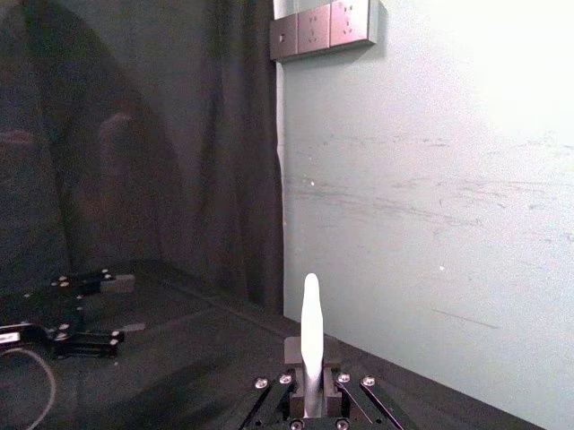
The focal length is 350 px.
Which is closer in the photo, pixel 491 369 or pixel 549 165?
pixel 549 165

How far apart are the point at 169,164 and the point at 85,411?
1.924ft

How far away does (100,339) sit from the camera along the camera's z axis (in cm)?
32.0

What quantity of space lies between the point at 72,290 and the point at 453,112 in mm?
662

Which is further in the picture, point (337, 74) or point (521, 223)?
point (337, 74)

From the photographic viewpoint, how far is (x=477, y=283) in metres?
0.665

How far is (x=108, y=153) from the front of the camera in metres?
0.769

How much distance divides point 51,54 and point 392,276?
0.820 meters

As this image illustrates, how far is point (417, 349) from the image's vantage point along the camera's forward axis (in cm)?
76.5

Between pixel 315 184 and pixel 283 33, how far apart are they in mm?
366

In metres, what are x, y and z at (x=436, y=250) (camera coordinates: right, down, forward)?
(0.302, 0.070, 0.709)

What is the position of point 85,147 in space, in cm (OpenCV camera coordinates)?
(-42.3, -14.5, 73.9)

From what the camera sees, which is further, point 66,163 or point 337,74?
point 337,74

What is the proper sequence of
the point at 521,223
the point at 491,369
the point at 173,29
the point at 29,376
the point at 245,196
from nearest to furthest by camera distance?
the point at 29,376
the point at 521,223
the point at 491,369
the point at 173,29
the point at 245,196

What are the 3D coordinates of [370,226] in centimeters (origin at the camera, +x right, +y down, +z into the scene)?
(19.0, 2.3, 79.8)

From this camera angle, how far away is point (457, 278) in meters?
0.689

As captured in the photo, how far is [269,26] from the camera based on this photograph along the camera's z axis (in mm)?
859

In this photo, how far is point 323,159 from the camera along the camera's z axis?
0.858 metres

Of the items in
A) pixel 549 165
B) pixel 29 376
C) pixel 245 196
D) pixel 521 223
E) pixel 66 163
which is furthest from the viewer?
pixel 245 196

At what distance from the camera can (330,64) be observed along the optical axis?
806 mm

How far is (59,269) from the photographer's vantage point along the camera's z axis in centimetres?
75.4

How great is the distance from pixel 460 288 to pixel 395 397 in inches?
14.84

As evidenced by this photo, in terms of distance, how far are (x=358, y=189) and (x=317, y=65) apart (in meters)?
0.308
